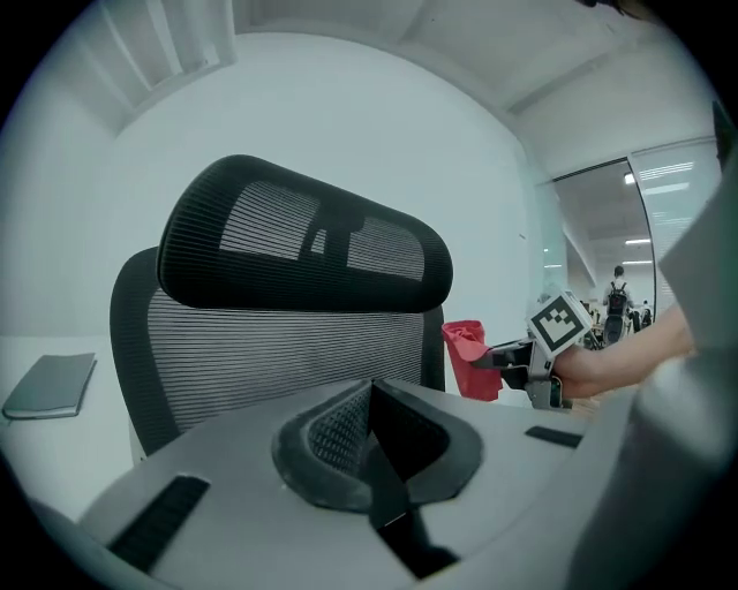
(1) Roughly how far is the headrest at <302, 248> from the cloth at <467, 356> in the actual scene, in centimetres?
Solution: About 29.4 cm.
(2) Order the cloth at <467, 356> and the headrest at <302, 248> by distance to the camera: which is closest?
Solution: The headrest.
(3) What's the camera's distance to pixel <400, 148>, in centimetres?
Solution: About 56.4 cm.
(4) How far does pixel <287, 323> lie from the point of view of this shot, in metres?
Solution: About 0.196 m.
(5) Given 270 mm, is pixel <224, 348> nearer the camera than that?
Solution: Yes.
